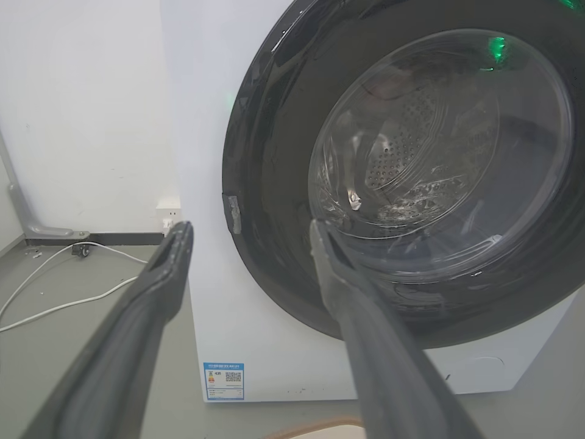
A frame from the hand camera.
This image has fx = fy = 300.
Of pixel (472, 57) and pixel (94, 18), the shallower in depth is pixel (472, 57).
Of pixel (27, 302) and pixel (90, 235), the camera is closer to pixel (27, 302).
Of pixel (264, 30) and pixel (265, 419), the camera is closer to pixel (264, 30).
Looking through the camera, pixel (259, 379) is about 21 inches away.
The distance of pixel (472, 57) from pixel (90, 235) is about 47 inches.
